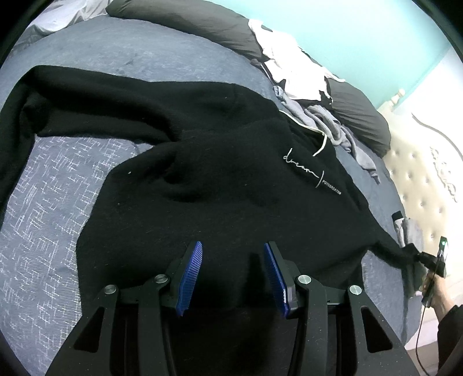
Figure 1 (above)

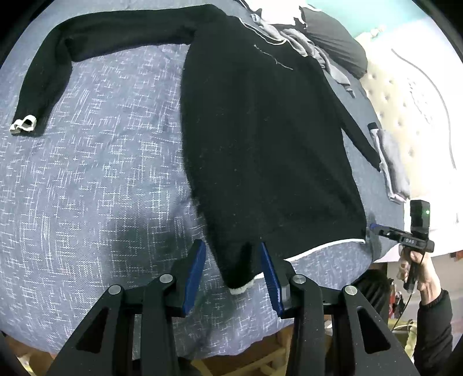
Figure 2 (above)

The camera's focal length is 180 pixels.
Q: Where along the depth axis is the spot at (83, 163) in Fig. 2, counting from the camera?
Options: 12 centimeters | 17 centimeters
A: 12 centimeters
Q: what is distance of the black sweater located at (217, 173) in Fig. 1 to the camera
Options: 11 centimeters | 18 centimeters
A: 18 centimeters
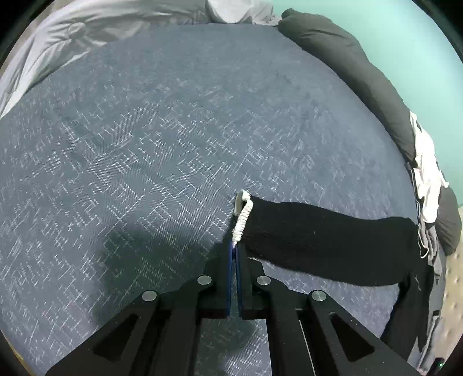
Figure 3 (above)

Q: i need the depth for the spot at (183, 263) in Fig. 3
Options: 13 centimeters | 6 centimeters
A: 13 centimeters
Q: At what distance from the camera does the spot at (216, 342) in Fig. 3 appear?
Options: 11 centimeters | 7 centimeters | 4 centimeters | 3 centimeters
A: 11 centimeters
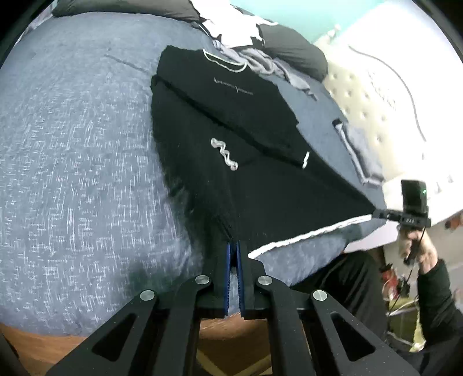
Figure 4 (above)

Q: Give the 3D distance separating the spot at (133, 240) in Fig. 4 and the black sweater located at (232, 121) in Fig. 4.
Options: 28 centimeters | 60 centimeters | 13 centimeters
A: 28 centimeters
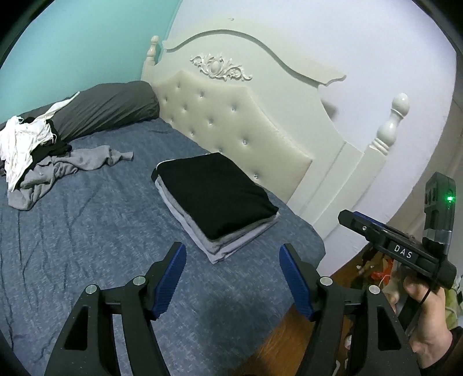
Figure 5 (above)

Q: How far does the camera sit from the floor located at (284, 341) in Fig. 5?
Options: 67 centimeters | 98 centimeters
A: 67 centimeters
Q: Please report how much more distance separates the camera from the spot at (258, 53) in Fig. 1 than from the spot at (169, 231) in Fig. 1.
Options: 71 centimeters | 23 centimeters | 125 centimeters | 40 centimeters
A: 40 centimeters
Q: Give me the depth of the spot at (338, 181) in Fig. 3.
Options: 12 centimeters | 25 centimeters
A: 25 centimeters
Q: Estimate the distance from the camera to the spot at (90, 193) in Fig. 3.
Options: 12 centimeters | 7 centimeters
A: 12 centimeters
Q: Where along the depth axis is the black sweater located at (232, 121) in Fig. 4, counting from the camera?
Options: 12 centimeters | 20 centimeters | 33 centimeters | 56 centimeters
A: 33 centimeters
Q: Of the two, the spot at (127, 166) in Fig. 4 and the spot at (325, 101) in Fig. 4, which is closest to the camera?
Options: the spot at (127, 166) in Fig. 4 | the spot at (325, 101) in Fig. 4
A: the spot at (127, 166) in Fig. 4
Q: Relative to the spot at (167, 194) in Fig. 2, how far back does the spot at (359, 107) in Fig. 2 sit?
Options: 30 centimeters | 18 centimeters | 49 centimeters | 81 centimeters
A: 49 centimeters
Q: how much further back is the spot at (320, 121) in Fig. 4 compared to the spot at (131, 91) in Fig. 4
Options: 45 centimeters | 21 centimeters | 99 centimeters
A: 45 centimeters
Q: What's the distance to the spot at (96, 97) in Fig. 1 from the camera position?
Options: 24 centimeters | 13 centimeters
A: 13 centimeters
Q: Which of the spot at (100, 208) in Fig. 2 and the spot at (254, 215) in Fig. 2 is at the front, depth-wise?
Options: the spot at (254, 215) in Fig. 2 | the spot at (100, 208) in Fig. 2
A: the spot at (100, 208) in Fig. 2
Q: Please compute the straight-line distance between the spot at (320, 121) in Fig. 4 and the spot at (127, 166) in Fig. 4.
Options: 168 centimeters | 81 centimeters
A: 81 centimeters
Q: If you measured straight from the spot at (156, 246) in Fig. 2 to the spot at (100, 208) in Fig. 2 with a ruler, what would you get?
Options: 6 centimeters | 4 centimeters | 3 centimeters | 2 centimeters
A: 6 centimeters
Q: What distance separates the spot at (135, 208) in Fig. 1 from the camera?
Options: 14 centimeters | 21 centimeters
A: 14 centimeters
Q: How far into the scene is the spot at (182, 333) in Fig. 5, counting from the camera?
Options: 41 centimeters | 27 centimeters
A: 27 centimeters
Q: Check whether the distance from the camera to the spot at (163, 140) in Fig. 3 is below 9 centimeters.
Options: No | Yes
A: No
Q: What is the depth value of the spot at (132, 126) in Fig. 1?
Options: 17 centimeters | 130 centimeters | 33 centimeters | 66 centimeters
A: 17 centimeters
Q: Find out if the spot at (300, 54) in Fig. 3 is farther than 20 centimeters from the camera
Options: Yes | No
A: Yes
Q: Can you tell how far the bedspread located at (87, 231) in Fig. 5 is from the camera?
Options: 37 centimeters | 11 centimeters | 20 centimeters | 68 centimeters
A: 37 centimeters
